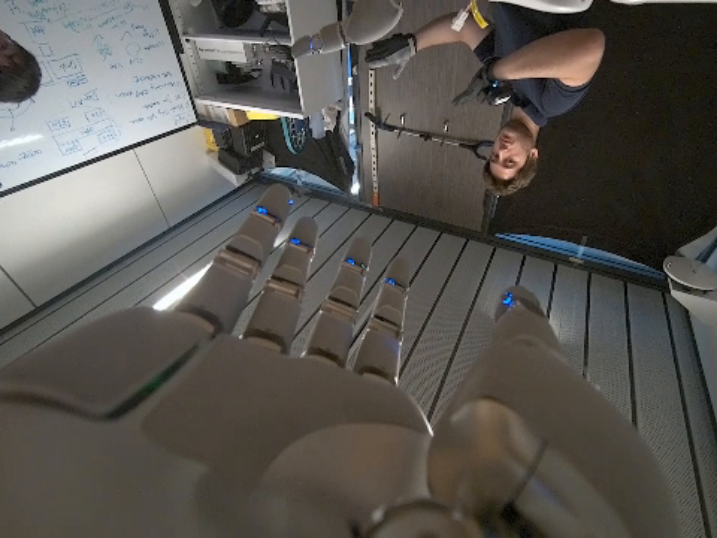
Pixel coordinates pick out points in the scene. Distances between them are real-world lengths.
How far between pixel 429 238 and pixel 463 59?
3.452 feet

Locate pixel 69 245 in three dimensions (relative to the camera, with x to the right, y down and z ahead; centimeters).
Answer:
(-161.9, -11.7, 200.8)

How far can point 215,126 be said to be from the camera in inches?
90.99

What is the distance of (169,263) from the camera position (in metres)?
2.215

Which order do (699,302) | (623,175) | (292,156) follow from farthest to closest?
(292,156)
(623,175)
(699,302)

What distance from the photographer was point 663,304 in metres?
1.870

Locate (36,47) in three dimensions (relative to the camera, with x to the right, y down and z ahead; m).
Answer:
(-1.395, -0.892, 1.585)

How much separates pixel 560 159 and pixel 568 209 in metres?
0.313

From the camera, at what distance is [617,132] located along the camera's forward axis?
5.523 feet

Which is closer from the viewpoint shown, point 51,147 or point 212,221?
point 51,147

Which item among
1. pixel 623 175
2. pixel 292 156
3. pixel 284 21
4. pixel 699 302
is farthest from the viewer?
pixel 292 156

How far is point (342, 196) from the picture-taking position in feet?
9.074

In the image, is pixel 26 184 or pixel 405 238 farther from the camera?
pixel 405 238

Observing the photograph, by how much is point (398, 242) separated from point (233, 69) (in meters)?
1.532

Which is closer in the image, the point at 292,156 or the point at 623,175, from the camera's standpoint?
the point at 623,175

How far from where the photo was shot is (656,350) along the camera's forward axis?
1.640 m

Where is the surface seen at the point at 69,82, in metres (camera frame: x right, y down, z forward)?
(-1.357, -0.810, 1.701)

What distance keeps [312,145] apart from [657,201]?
2.157 m

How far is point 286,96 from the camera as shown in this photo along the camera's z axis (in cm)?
215.2

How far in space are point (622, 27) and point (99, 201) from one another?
2874 mm

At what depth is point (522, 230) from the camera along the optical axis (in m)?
2.214

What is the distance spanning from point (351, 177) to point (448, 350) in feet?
4.716

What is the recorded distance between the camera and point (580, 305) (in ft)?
6.204
